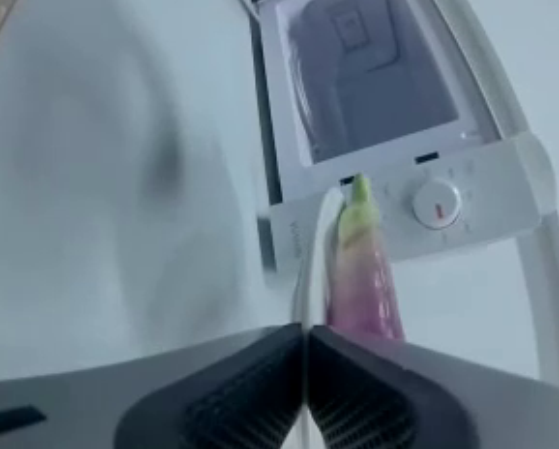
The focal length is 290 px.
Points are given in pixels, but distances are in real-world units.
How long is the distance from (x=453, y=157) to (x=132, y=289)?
25.9 centimetres

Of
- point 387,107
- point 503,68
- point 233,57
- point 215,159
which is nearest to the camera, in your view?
point 215,159

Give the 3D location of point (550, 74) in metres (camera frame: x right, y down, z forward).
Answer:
(1.188, -0.635, 0.864)

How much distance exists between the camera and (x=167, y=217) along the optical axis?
20.5 centimetres

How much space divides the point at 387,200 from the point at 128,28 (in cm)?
26.0

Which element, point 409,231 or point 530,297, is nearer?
point 409,231

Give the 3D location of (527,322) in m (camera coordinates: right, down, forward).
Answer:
(1.068, 0.468, 1.015)

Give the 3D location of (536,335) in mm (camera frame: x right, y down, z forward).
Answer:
(1111, 534, 989)

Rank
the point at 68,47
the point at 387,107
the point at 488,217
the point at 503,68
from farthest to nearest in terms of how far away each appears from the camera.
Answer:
the point at 503,68 > the point at 387,107 > the point at 488,217 > the point at 68,47

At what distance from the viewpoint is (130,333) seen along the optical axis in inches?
6.33

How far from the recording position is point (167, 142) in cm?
21.8

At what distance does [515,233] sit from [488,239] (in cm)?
2.3

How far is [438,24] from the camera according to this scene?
25.7cm

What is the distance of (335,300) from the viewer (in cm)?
15.2

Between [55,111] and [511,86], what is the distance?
4.917ft

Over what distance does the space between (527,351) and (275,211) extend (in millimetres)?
1429

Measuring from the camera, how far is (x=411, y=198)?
23.4cm

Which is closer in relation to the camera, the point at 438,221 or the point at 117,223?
the point at 117,223

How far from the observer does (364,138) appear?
564mm

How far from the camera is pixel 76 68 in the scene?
5.95 inches

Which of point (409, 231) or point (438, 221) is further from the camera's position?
point (409, 231)

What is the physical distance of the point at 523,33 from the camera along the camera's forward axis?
0.912 meters

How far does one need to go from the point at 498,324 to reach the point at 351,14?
1.349 metres
